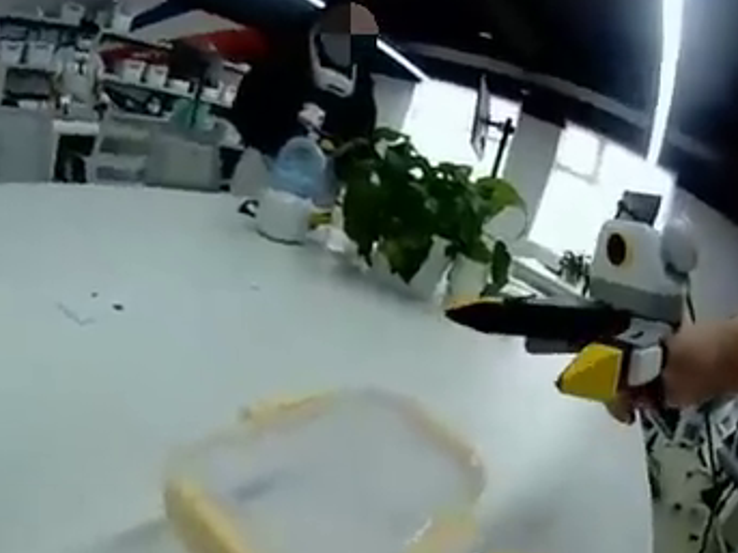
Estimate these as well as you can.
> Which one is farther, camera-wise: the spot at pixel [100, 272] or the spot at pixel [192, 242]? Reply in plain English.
Looks like the spot at pixel [192, 242].
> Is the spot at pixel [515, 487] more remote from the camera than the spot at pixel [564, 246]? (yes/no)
no
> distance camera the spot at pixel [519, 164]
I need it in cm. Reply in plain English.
559.6 centimetres, roughly.
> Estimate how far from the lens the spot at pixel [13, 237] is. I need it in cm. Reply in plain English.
The camera is 46.6 centimetres from the spot at pixel [13, 237].
